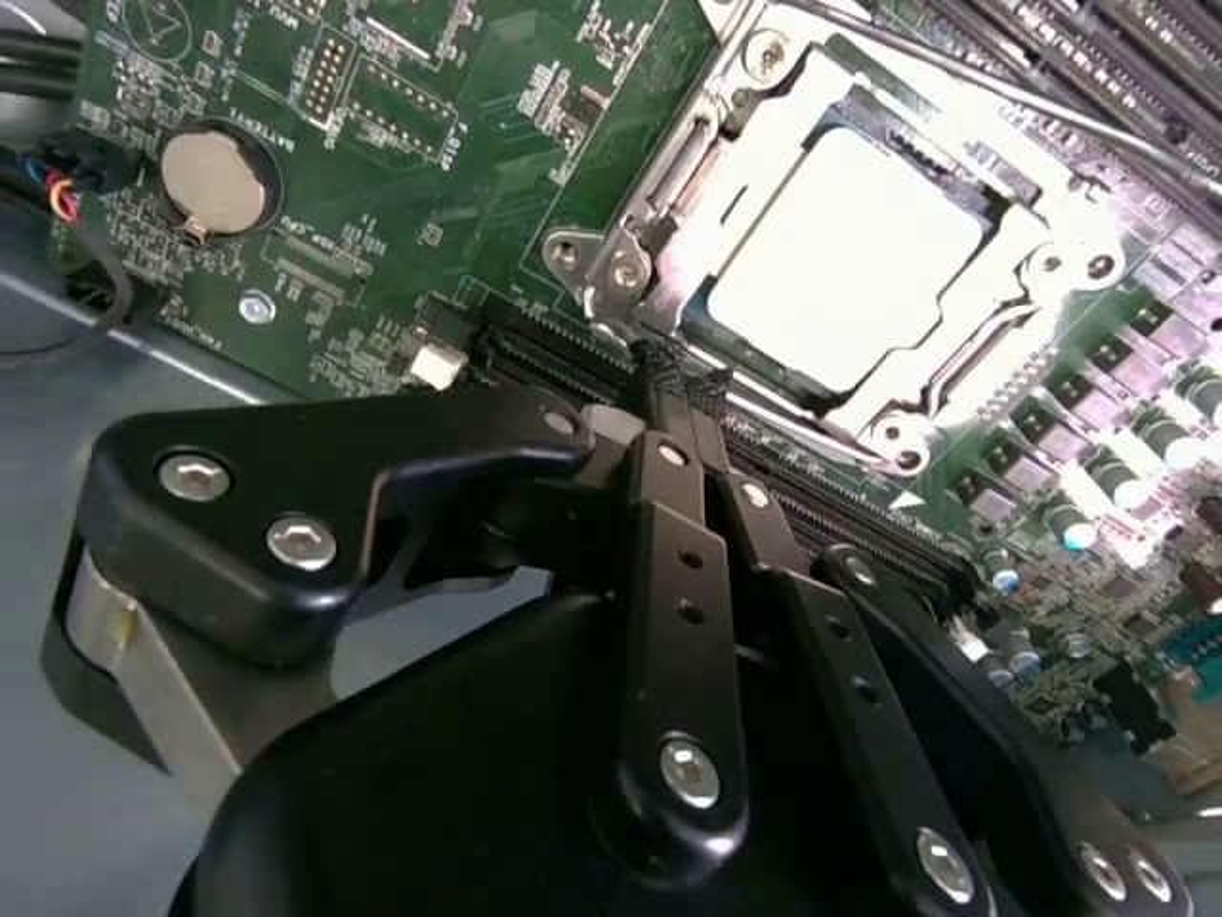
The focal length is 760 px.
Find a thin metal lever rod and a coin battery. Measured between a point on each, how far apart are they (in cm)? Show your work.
Thin metal lever rod: pixel (1070, 106), depth ~ 13.6 cm
Coin battery: pixel (201, 172), depth ~ 14.5 cm
Difference across the image ~ 16.3 cm
Depth difference = 14.5 - 13.6 = 0.9 cm
Straight-line distance = sqrt(difference across the image**2 + depth difference**2) = sqrt(16.3**2 + 0.9**2) = 16.3 cm
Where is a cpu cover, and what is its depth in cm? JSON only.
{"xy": [621, 258], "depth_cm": 15.0}
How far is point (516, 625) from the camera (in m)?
0.082
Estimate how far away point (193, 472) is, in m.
0.074
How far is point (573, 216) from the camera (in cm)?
15.3
